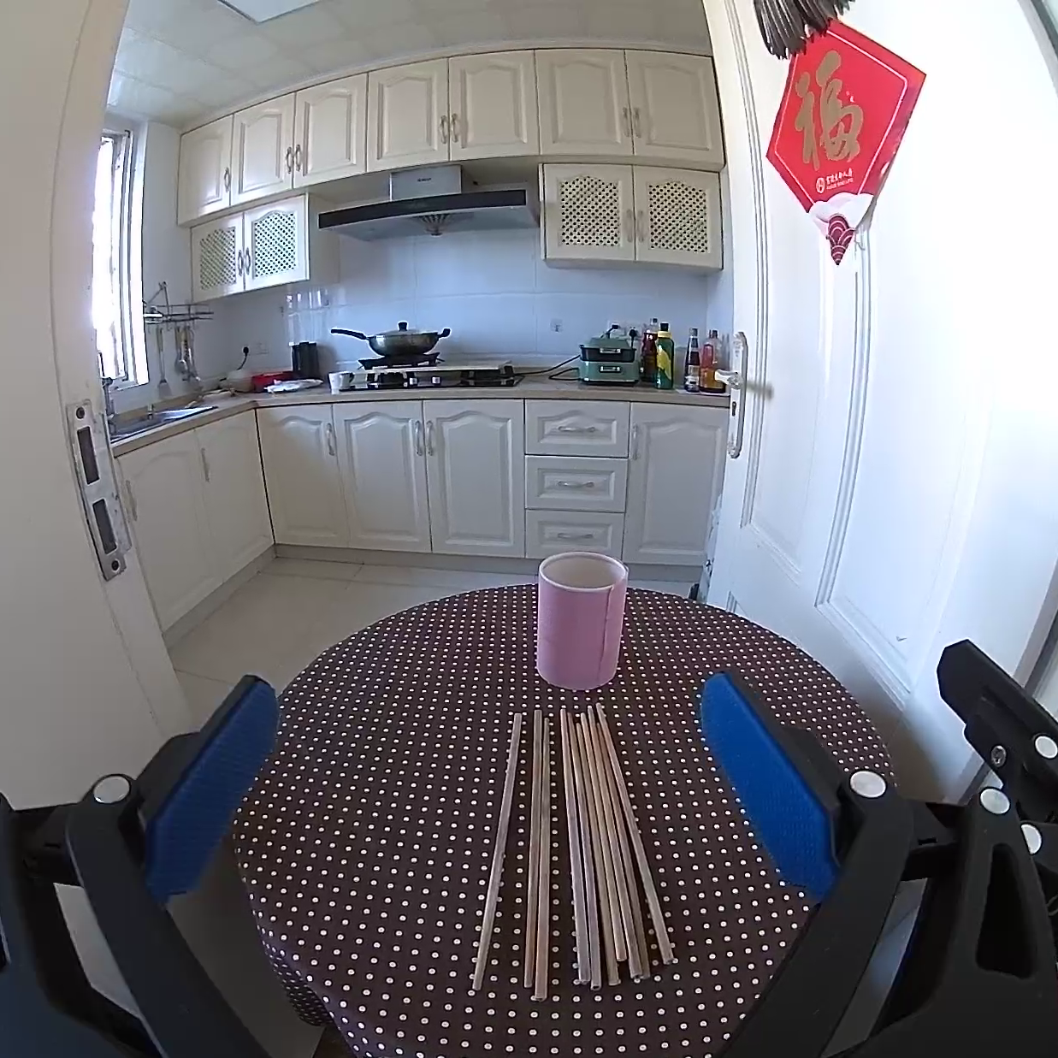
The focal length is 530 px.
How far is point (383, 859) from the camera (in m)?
0.300
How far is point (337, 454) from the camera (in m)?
2.162
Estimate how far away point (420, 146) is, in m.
1.748
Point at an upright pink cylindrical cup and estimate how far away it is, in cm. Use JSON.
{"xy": [580, 631], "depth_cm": 44.9}
